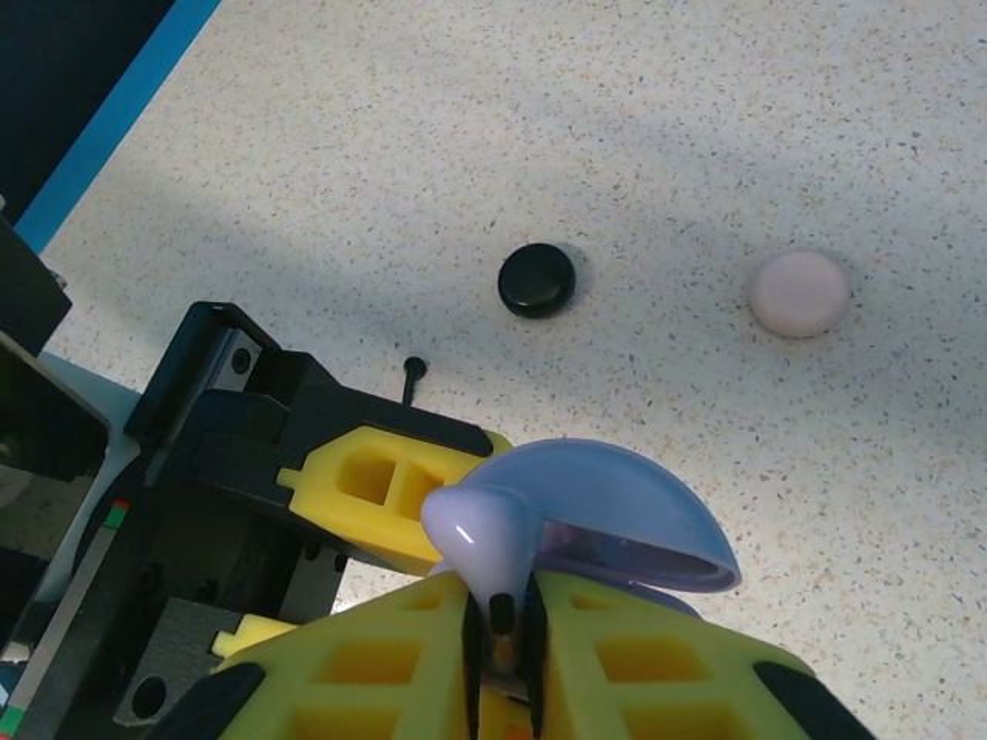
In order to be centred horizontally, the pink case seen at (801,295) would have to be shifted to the left.
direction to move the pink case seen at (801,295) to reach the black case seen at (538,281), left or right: left
